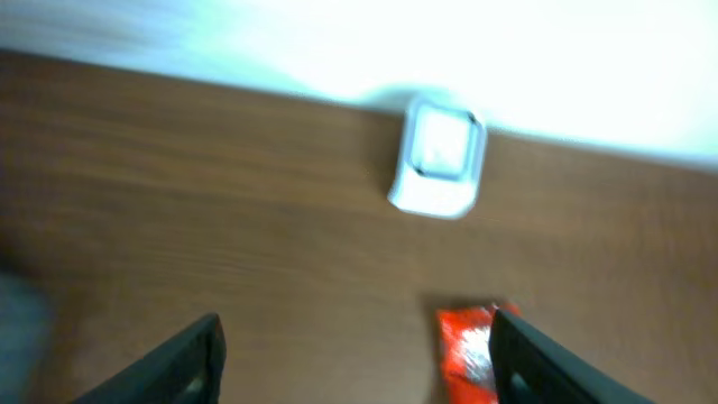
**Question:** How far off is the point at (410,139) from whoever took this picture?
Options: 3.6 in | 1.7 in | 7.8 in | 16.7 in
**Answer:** 16.7 in

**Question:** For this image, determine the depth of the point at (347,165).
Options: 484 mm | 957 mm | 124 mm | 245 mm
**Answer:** 484 mm

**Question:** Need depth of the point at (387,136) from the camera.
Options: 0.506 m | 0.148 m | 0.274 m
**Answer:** 0.506 m

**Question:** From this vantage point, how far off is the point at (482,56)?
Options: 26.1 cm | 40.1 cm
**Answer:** 40.1 cm

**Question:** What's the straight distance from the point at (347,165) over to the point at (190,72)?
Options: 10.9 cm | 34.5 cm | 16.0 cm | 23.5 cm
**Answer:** 23.5 cm

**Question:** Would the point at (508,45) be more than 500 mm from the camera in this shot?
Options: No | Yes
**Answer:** No

